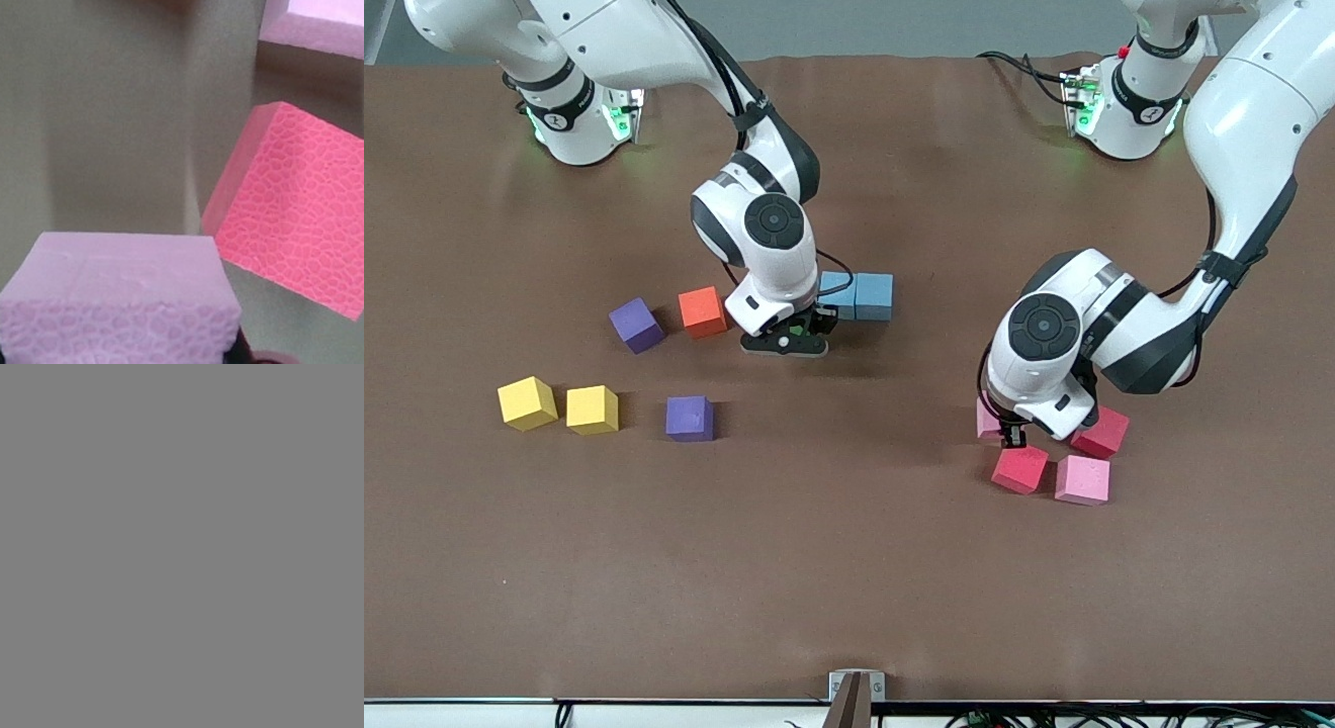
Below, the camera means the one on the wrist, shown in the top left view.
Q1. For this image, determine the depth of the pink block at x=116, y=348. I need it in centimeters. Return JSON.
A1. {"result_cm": 12.8}

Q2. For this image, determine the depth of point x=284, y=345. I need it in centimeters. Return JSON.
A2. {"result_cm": 25.5}

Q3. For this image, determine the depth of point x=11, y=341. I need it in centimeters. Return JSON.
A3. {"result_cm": 12.5}

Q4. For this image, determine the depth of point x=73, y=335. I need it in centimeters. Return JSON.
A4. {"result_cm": 12.6}

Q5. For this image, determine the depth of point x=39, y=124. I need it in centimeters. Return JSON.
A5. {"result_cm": 23.9}

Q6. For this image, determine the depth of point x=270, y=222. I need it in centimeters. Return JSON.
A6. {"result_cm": 18.4}

